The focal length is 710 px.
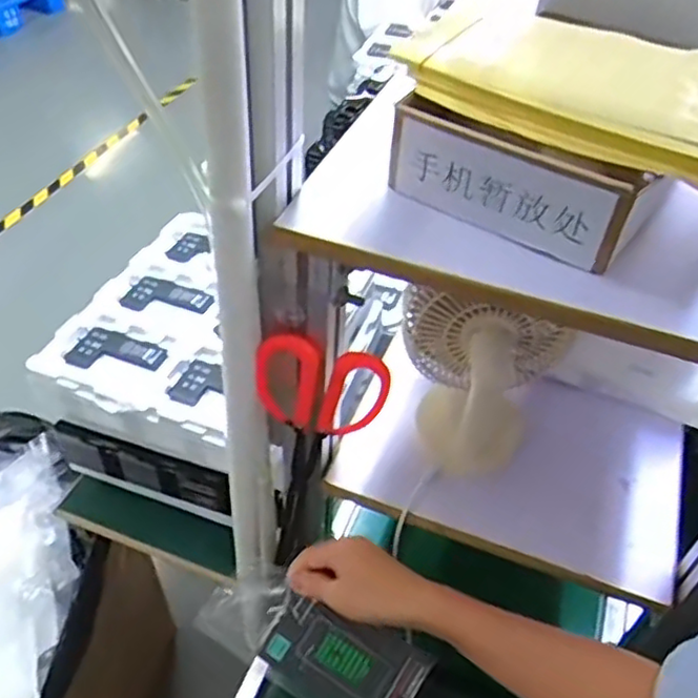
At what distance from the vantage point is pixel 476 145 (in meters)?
0.429

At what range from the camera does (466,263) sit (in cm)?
49.7

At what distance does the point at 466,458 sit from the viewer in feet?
2.073

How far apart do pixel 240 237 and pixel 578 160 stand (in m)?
0.211

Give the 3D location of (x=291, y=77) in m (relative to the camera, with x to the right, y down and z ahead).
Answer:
(-0.033, -0.157, 0.408)

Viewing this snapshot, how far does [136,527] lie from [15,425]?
382mm

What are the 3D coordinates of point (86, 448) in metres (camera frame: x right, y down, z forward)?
(-0.299, 0.113, 0.805)

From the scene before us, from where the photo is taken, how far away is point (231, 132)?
383 millimetres

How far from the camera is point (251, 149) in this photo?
411 mm

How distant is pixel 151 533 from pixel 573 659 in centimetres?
51.6

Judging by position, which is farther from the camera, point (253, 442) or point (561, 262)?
point (253, 442)

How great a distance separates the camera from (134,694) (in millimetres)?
1300

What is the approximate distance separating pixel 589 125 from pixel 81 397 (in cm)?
54.7

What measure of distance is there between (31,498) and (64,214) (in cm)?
154.3

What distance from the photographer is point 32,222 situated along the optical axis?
230.3 centimetres

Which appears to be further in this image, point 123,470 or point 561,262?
point 123,470

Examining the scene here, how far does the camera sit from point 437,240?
1.621ft

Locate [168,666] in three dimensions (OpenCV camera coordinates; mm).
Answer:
(-342, 603, 1338)

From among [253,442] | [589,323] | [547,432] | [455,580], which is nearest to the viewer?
[589,323]

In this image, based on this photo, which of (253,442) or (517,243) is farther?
(253,442)

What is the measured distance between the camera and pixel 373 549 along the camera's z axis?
0.597 metres

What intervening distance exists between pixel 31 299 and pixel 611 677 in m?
2.285

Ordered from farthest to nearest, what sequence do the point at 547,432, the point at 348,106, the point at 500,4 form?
the point at 348,106, the point at 547,432, the point at 500,4
